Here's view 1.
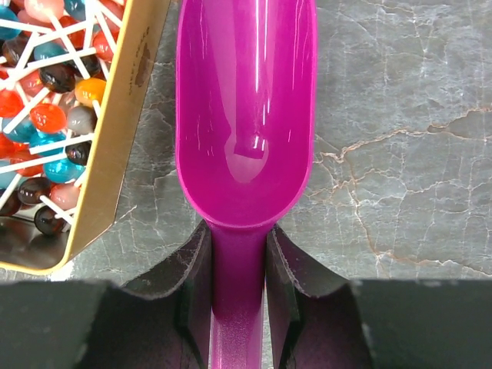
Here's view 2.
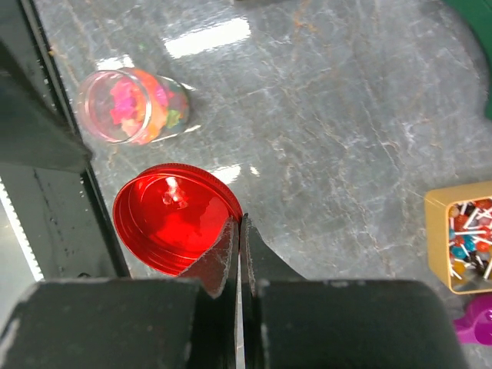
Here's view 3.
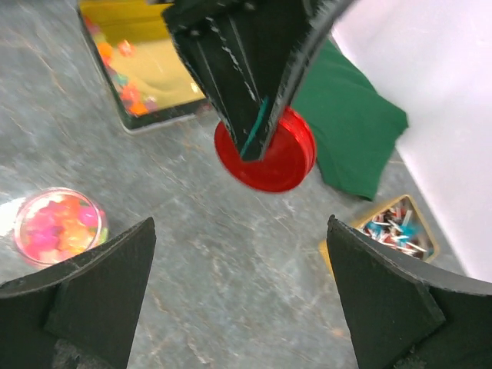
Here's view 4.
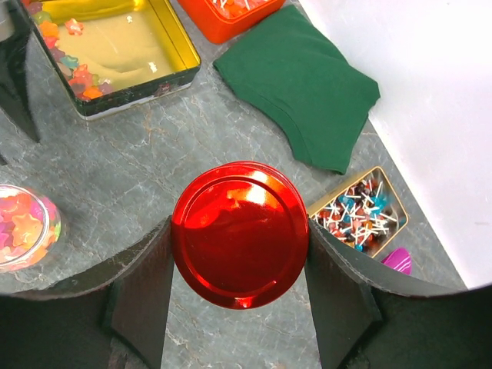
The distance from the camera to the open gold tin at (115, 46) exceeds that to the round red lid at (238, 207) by 284 millimeters.
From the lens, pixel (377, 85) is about 575 millimeters away.
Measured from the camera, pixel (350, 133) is 550 millimeters away.
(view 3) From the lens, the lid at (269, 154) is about 178 millimeters away.
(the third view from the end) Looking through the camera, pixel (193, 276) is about 81 millimeters away.
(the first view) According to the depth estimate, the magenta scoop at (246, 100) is 120 millimeters from the camera.
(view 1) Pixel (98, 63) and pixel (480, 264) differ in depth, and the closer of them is pixel (98, 63).
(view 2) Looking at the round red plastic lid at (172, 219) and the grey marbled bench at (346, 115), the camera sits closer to the round red plastic lid.
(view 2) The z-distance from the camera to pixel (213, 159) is 383 millimeters.
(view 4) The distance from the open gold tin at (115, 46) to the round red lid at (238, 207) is 392 millimeters.
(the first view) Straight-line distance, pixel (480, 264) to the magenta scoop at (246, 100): 186 millimeters.
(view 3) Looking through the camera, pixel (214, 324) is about 386 millimeters away.
